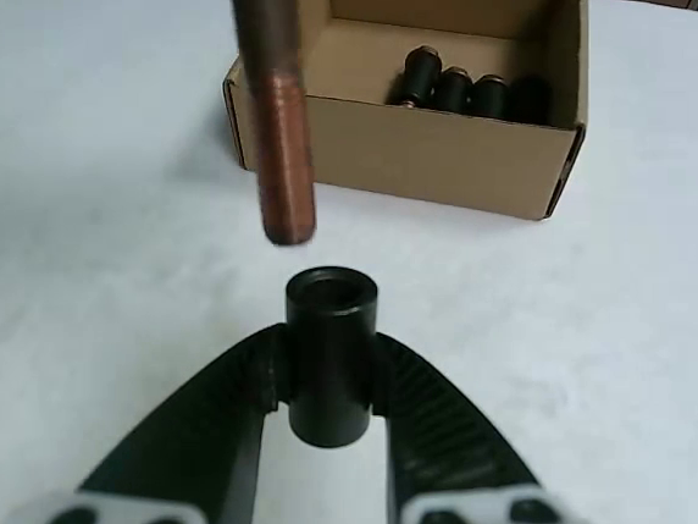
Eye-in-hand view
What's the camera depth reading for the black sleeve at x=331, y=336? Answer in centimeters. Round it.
12 cm
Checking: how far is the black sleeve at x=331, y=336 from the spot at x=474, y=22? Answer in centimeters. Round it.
29 cm
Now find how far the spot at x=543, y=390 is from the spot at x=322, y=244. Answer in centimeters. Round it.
11 cm
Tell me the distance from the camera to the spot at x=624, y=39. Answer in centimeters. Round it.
35 cm
